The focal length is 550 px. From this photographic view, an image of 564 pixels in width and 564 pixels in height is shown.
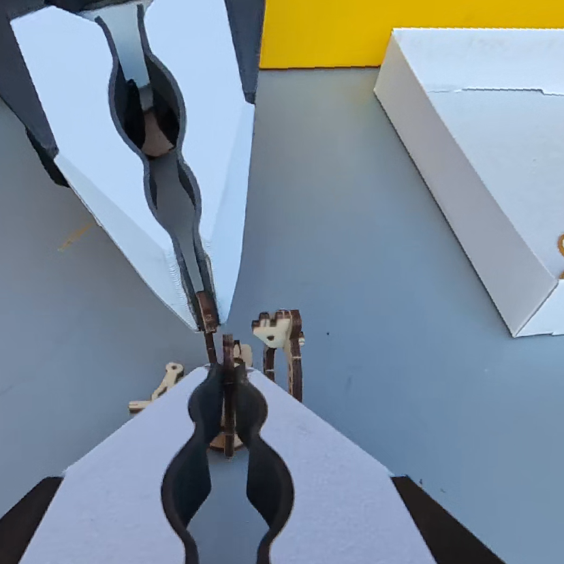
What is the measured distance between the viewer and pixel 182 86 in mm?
179

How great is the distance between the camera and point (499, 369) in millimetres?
229

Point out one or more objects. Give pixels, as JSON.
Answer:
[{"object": "white box", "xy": [503, 205]}]

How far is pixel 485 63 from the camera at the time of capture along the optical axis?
37.2 cm

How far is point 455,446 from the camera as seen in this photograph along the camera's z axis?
199 millimetres

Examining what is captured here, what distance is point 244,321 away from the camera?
0.741 feet
